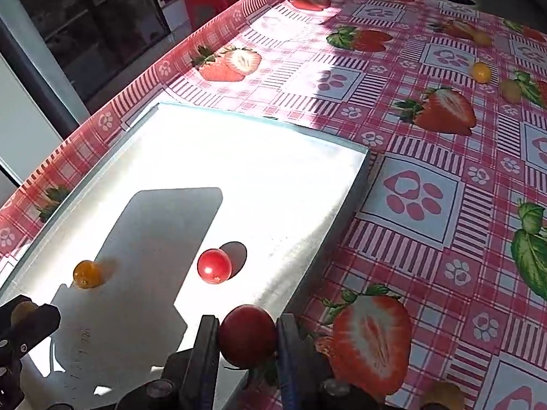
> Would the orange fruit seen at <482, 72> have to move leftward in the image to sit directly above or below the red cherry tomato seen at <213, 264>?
yes
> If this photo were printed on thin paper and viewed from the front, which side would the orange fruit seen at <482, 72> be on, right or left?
right
